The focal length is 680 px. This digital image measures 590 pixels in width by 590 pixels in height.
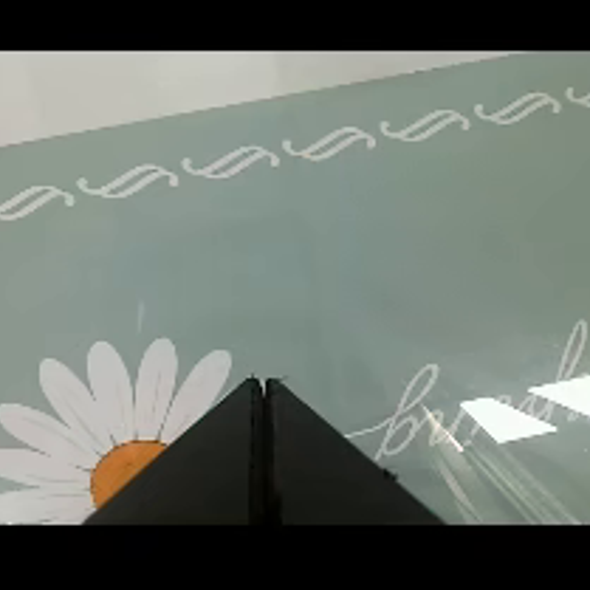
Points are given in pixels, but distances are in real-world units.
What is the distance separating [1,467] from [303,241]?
0.447ft

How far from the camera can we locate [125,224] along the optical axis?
0.749 feet

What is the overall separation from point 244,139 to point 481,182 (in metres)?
0.090

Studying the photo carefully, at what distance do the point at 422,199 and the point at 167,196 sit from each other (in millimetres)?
92

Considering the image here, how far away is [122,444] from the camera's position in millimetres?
250

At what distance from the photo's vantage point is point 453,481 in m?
0.288

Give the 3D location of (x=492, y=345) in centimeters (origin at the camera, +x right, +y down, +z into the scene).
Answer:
(7.9, 2.0, 27.4)

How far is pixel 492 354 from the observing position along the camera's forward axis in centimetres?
27.5

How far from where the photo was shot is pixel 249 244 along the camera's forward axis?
24.0 cm

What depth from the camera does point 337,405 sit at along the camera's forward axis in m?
0.266

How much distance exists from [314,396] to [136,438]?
69 millimetres

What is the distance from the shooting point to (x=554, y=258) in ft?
0.883

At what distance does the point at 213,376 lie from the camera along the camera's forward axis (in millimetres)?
251

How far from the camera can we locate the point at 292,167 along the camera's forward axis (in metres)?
0.236

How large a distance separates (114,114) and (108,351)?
3.22 inches

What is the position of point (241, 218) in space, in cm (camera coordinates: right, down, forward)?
(-1.9, -2.7, 23.7)

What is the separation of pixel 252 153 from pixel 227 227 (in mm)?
27

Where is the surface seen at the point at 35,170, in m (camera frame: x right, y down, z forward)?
(-0.084, -0.040, 0.217)
